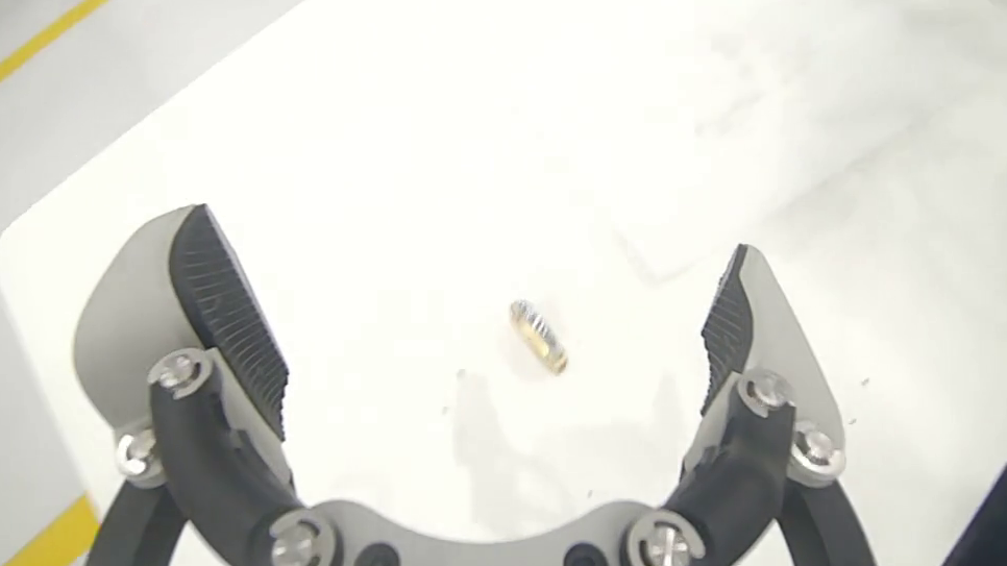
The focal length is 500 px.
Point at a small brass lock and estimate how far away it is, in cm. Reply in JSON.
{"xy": [538, 337], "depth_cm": 30.9}
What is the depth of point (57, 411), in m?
0.32
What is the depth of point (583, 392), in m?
0.30
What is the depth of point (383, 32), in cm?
42.0
